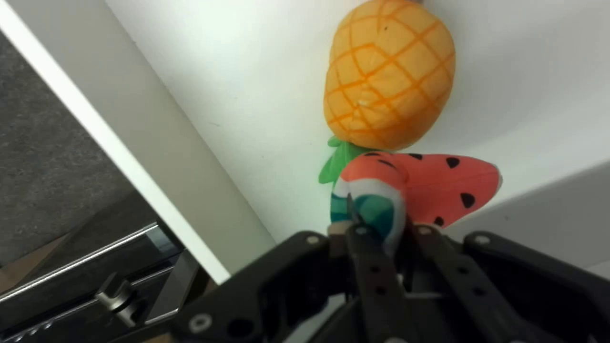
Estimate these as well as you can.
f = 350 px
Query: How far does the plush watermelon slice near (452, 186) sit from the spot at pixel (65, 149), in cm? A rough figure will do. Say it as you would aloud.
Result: One hundred twenty-nine centimetres.
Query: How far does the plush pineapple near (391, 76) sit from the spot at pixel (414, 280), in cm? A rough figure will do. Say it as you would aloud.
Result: Thirteen centimetres.
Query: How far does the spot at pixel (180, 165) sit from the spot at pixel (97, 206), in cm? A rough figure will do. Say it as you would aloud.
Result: One hundred seventeen centimetres.
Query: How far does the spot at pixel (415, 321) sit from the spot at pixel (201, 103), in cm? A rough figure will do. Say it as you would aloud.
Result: Twenty-five centimetres.
